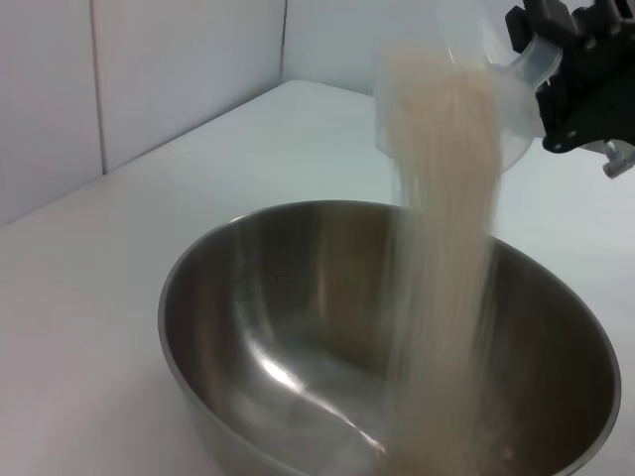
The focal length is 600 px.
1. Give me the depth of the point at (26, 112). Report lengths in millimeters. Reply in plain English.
Close to 461 millimetres.
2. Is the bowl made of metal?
Yes, it looks like metal.
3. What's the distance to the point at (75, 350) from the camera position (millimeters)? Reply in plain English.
Its depth is about 375 millimetres.
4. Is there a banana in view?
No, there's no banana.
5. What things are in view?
A shiny metal bowl, a blurry beige stream, a clear container, a black gripper, and a white surface and wall.
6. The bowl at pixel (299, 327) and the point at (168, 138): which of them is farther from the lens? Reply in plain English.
The point at (168, 138) is further.
